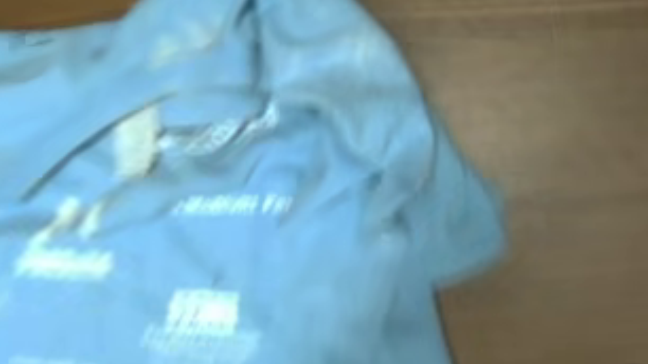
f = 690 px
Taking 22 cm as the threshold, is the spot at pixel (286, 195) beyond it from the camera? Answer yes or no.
yes
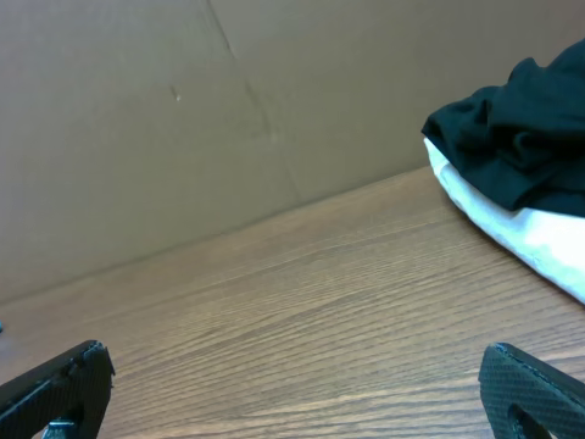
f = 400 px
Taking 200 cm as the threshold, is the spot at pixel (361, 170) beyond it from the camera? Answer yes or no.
no
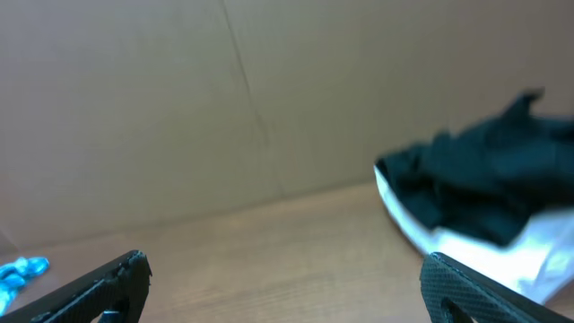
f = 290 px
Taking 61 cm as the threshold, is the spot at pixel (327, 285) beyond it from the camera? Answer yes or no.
no
